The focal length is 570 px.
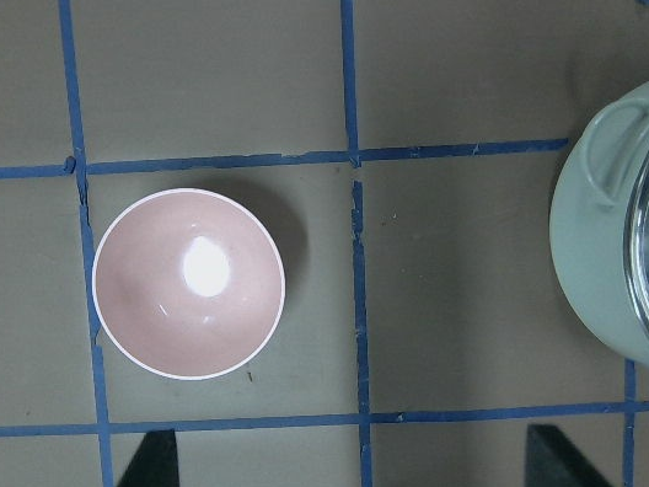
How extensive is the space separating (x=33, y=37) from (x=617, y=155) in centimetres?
46.9

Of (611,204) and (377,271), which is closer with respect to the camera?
(611,204)

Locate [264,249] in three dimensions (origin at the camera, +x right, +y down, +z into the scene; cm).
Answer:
(-5.0, 0.5, 47.2)

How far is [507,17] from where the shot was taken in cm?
47.8

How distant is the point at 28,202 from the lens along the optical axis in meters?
0.490

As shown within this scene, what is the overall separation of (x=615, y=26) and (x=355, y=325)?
33.5cm

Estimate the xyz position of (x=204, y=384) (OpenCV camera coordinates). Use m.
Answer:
(-0.108, 0.127, 0.513)

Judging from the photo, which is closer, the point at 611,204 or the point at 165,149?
the point at 611,204

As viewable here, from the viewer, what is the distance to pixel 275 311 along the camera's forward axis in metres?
0.450

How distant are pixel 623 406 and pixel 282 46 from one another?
17.29 inches

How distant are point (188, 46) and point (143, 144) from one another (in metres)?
0.092

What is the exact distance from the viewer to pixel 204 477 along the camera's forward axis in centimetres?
52.4

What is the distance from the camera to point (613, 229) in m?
0.392

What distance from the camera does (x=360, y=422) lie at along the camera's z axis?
1.703ft

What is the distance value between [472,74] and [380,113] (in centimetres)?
8.4

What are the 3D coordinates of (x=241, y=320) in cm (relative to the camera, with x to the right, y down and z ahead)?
(-7.2, 6.6, 49.0)

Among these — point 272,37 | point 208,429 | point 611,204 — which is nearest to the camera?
point 611,204

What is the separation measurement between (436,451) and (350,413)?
8.6cm

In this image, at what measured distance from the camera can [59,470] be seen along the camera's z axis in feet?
1.708

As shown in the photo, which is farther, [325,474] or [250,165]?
[325,474]

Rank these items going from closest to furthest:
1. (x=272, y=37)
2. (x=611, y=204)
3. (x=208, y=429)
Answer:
(x=611, y=204) < (x=272, y=37) < (x=208, y=429)

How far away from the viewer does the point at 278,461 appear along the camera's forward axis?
0.523m

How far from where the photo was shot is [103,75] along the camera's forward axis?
477 mm
